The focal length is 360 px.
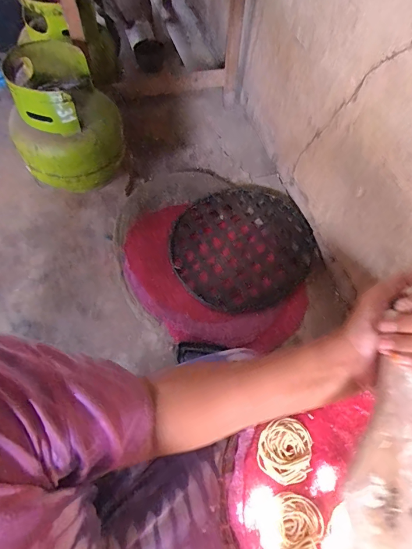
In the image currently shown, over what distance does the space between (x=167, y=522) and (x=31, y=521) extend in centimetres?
28.9

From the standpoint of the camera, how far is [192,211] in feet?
3.12

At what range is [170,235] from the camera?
0.92 meters

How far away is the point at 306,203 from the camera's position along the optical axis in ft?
3.08

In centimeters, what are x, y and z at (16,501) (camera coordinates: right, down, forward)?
(-10.7, 12.8, 20.6)

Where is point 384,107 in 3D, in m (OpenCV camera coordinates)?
(0.311, -0.292, 0.619)

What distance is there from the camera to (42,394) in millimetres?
230

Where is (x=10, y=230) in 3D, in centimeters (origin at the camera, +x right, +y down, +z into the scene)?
(-46.2, -10.6, 86.5)

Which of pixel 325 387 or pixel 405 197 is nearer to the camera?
pixel 325 387

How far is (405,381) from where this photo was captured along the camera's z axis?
278mm

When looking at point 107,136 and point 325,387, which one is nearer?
point 325,387

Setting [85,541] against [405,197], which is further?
[405,197]

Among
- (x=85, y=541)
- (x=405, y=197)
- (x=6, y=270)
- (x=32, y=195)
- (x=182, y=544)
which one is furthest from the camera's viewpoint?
(x=32, y=195)

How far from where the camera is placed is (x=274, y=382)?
0.35 meters

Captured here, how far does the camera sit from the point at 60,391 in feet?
0.80

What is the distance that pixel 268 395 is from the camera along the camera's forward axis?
1.151ft

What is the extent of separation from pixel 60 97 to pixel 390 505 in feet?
2.51

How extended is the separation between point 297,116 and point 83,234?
601 mm

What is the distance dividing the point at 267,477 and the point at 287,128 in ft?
2.74

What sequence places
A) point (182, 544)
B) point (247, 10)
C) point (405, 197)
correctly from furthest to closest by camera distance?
point (247, 10)
point (405, 197)
point (182, 544)

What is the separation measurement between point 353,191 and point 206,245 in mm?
359

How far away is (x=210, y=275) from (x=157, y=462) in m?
0.47

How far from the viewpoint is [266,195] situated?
1.00m
